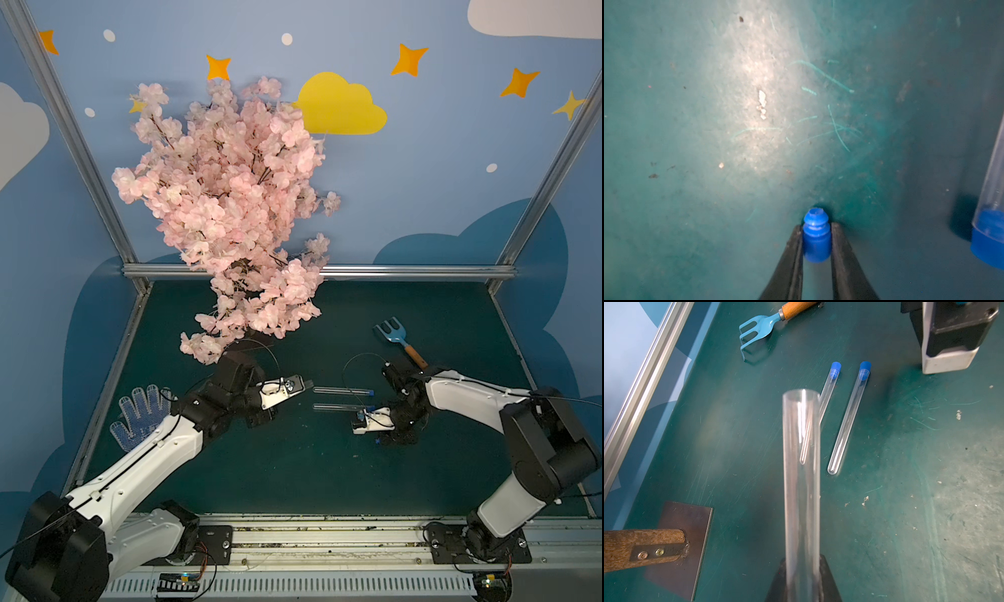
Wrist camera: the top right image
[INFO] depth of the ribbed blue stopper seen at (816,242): 9 centimeters
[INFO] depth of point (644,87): 10 centimeters
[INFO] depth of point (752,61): 9 centimeters
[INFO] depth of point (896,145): 8 centimeters
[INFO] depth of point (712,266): 11 centimeters
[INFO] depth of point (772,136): 9 centimeters
